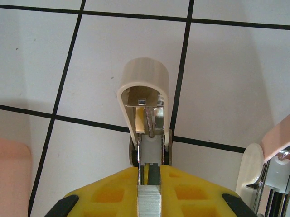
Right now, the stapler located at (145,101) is 4cm from the gripper tips.
